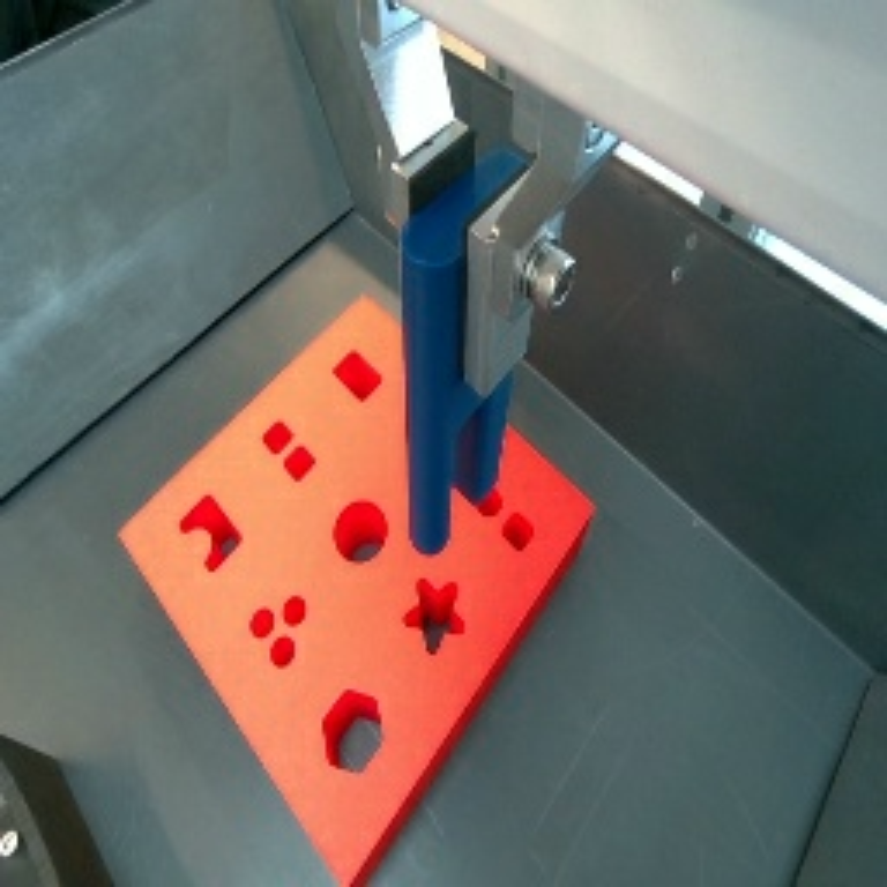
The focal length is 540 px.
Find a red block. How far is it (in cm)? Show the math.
Location: (330, 573)
Opposite edges: (212, 439), (476, 703)
Span in the image = sqrt((476 - 212)^2 + (703 - 439)^2) = 373 px
Actual span ≈ 23.1 cm
Distance from the camera = focal length * actual span / span in the image = 540 * 23.1 / 373 = 33.4 cm
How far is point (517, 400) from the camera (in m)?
0.465
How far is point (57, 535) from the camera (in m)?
0.414
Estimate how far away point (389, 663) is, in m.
0.322
